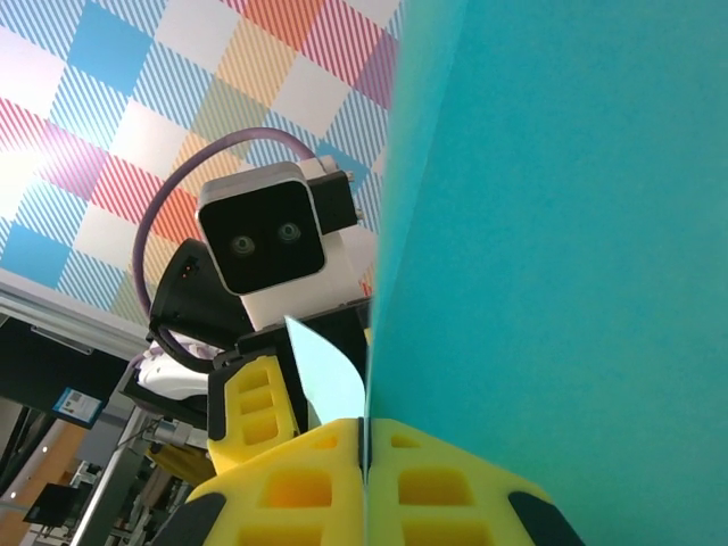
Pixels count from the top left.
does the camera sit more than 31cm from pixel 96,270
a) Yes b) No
a
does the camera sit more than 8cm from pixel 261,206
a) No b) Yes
b
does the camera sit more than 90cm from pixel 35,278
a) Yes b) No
b
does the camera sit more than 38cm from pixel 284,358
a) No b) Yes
a
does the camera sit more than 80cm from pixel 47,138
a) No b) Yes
a
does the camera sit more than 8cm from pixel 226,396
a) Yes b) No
a
